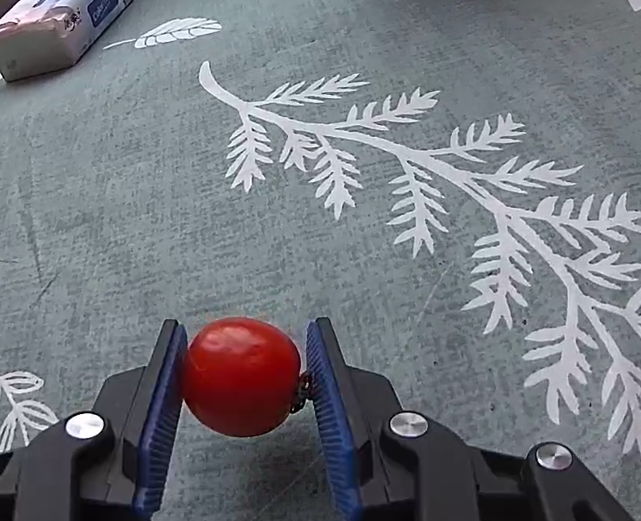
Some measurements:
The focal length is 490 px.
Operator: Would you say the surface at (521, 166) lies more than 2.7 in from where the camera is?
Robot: yes
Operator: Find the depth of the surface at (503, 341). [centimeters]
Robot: 13.1
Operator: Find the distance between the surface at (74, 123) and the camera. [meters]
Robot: 0.248
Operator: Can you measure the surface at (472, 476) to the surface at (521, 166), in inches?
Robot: 5.0
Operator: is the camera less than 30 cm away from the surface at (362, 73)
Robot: yes
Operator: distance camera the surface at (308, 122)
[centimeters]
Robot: 20.4
